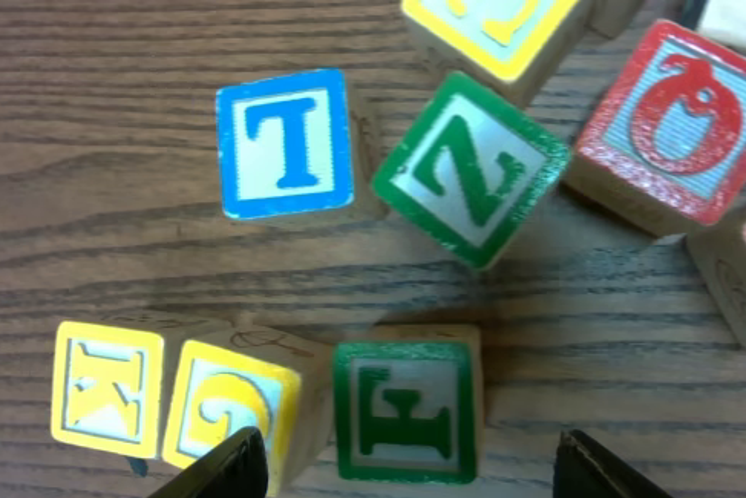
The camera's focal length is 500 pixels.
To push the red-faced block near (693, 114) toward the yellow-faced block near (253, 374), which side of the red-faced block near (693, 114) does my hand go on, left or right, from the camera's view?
right
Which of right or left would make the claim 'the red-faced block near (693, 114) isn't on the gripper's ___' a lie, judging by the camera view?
right
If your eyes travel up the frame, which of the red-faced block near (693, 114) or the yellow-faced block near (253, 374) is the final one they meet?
the red-faced block
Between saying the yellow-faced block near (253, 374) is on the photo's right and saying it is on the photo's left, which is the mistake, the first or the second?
the first
